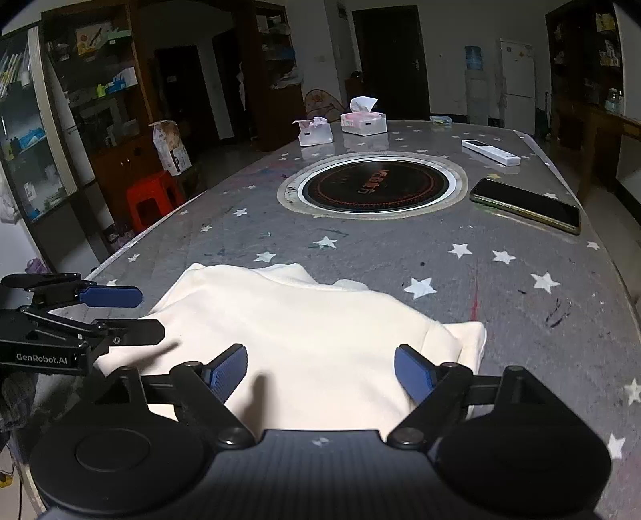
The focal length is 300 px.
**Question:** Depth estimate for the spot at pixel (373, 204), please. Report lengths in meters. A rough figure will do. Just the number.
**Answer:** 0.40

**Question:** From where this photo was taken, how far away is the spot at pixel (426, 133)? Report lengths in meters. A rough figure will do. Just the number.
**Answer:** 0.71

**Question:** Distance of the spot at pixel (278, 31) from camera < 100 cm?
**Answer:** No.

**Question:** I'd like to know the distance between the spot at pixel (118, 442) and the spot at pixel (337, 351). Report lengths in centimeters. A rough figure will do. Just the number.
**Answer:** 15

